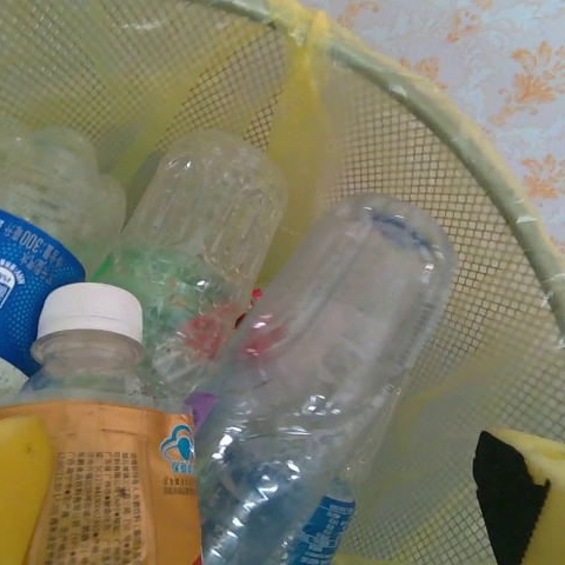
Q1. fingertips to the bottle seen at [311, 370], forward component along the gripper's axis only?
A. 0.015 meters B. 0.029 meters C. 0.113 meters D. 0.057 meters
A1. D.

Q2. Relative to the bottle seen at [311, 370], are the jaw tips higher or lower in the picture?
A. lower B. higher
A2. A.

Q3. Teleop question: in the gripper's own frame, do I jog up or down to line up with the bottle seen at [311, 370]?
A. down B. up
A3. A.

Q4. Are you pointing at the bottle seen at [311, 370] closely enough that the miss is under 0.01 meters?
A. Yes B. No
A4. B.

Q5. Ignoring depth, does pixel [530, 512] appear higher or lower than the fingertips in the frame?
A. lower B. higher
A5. A.

